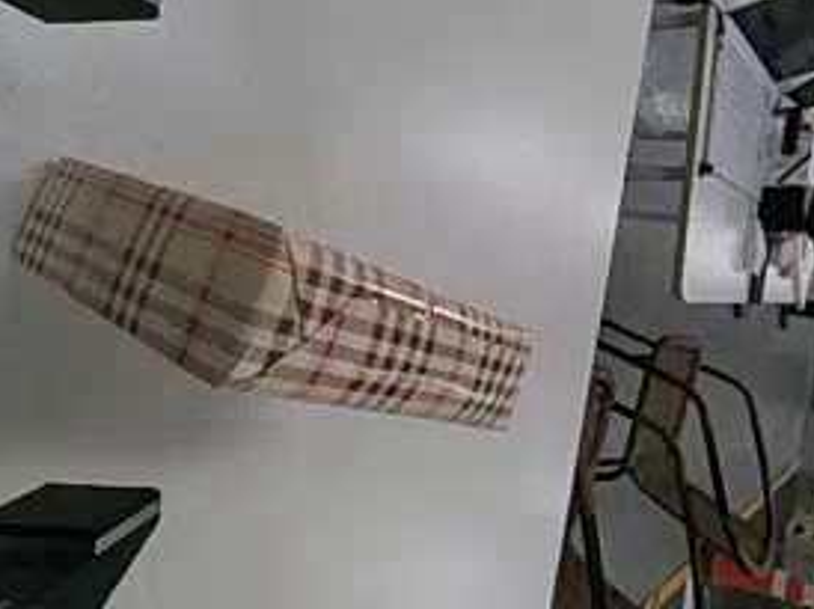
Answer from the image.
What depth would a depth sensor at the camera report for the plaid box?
0.113 meters

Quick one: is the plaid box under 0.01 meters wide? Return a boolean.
False

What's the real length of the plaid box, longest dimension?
0.143 meters

